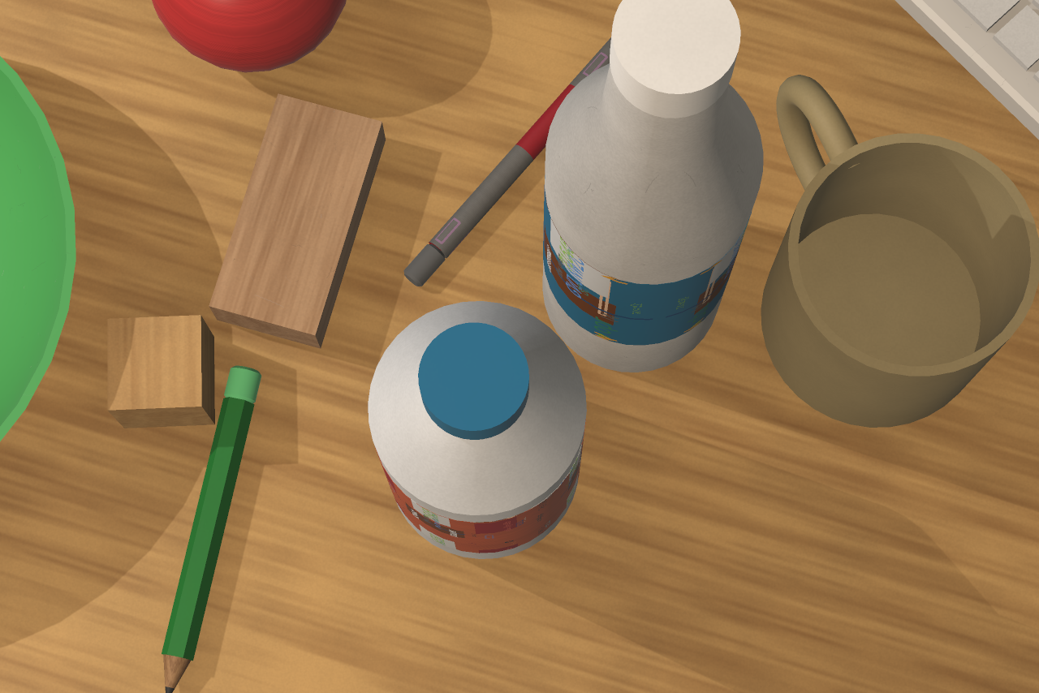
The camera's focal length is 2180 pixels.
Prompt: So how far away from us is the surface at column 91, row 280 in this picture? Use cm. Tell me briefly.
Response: Estimated at 73.6 centimeters.

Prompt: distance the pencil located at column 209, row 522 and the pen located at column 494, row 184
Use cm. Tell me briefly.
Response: 14.7 centimeters or so.

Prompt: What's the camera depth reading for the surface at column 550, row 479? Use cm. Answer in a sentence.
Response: It's about 62.2 centimeters away.

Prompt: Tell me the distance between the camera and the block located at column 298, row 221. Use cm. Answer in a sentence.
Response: I'd say 72.0 centimeters.

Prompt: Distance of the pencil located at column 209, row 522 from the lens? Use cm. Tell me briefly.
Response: Roughly 70.7 centimeters.

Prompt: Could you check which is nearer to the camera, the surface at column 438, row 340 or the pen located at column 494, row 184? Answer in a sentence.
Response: Pretty sure it's the surface at column 438, row 340.

